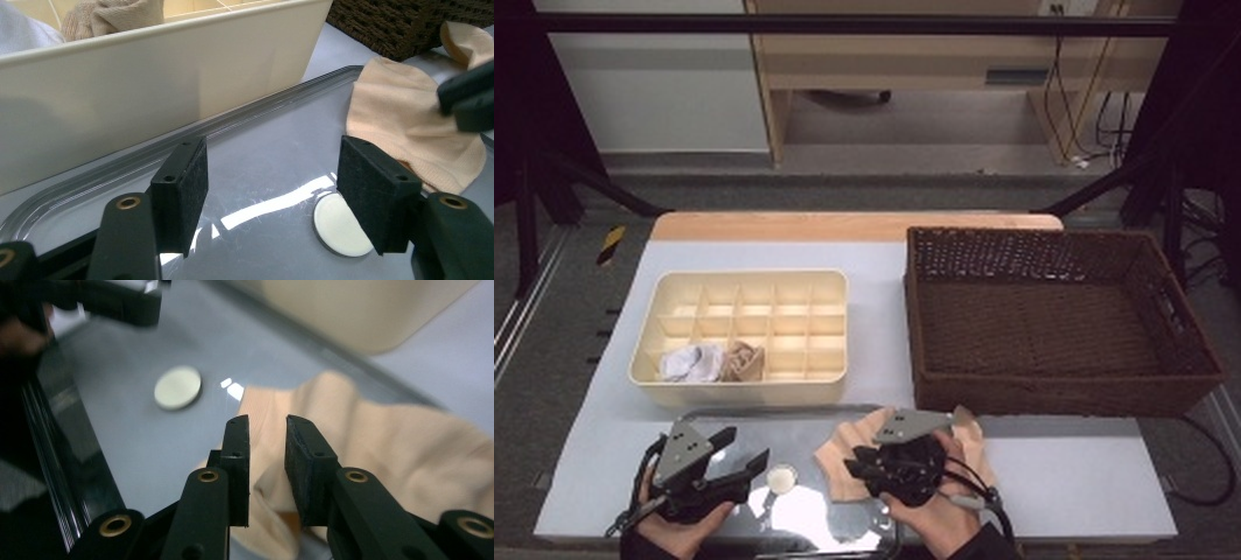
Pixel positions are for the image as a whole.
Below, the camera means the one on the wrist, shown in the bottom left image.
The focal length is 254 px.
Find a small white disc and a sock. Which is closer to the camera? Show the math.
Small white disc: pixel (178, 387), depth ≈ 17.9 cm
Sock: pixel (374, 437), depth ≈ 10.9 cm
Compare the depths: 10.9 < 17.9
Closer to the camera: sock
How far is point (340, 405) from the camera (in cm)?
11.4
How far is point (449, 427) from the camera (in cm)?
10.0
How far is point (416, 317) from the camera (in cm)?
15.1
